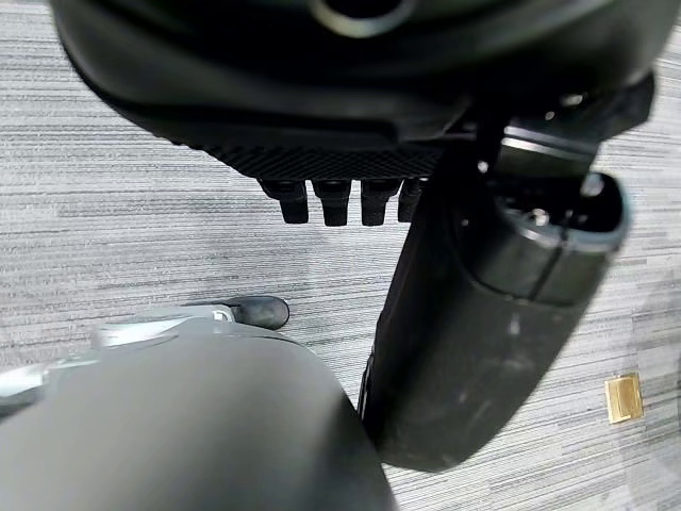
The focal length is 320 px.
Given 100 cm, is the spot at pixel (329, 289) nearer the camera than that? True or false?
Answer: true
So how far away from us is the spot at pixel (407, 154) in this picture in cm? Answer in a sentence.
Answer: That's 7.0 cm.
Looking at this photo, what's the depth of the spot at pixel (238, 101) in cm? Answer in a sentence.
Answer: That's 5.3 cm.
The spot at pixel (397, 153) is how far from the camera in cm? Tell me briefly.
Answer: Roughly 7.0 cm.
What distance is there between the spot at pixel (234, 197) and the spot at pixel (397, 153) in cm? Tell me briefly.
Answer: Looks like 56.9 cm.
Determine the additional camera distance of the spot at pixel (234, 197) over the spot at pixel (576, 121). I need it in cm. Tell me briefly.
Answer: Just about 53.1 cm.
How far away does the spot at pixel (92, 377) sit from the point where this was shot in cm? Answer in a sentence.
Answer: That's 10.5 cm.
Determine the distance from the spot at pixel (238, 101) to the spot at pixel (576, 121). I need it in cm. Tell me briefly.
Answer: ~5.3 cm
